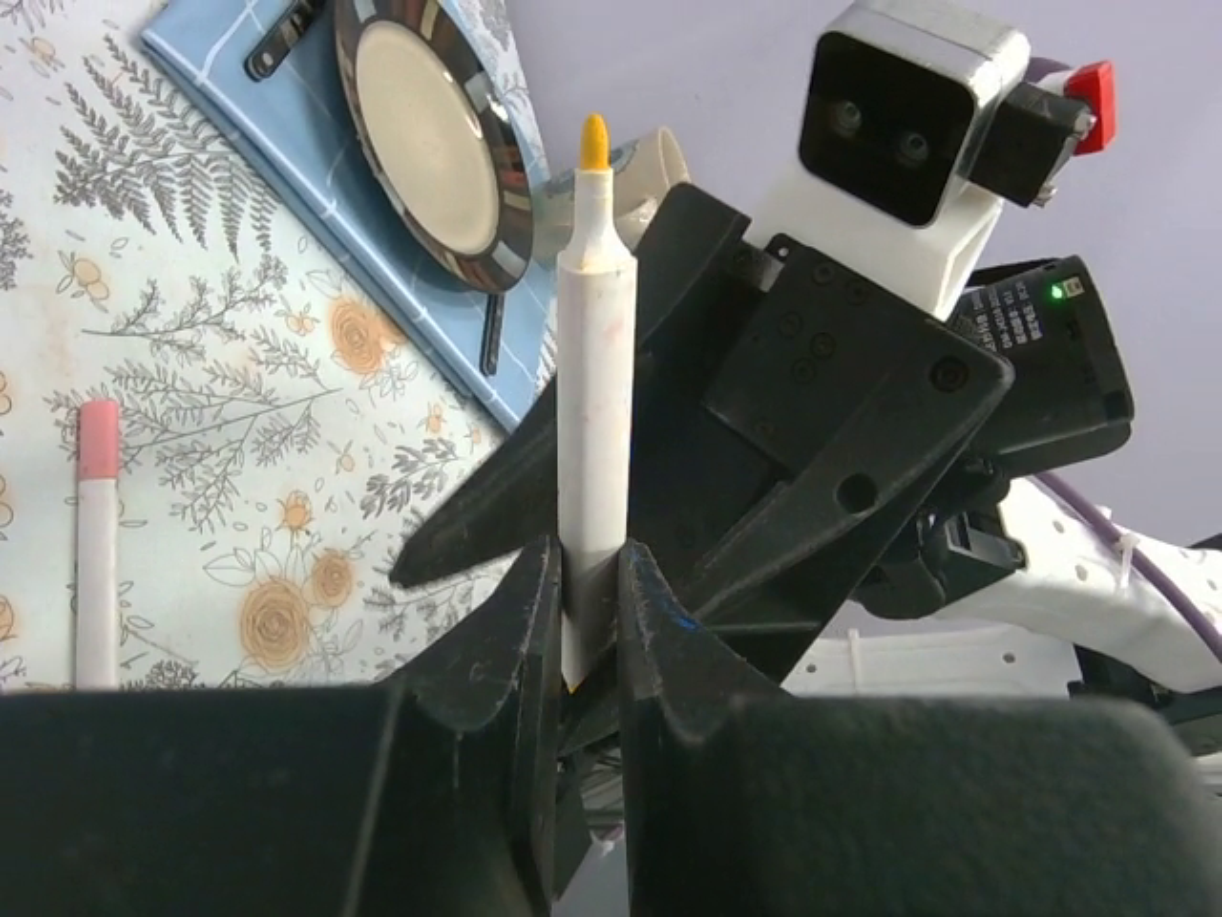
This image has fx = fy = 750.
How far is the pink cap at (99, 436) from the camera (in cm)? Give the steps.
Real span ≈ 3.0 cm
Opposite edges: (99, 400), (99, 478)
Apparent span = 478 - 400 = 78 px
Distance from the camera = focal length × real span / apparent span = 750 × 3.0 / 78 = 28.8 cm
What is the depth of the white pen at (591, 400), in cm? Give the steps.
Real span ≈ 1.2 cm
Opposite edges: (557, 400), (630, 402)
Apparent span = √((630 - 557)² + (402 - 400)²) = 73 px
Distance from the camera = focal length × real span / apparent span = 750 × 1.2 / 73 = 12.3 cm
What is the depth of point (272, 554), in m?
0.343
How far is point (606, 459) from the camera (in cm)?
12.9
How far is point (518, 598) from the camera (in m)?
0.108
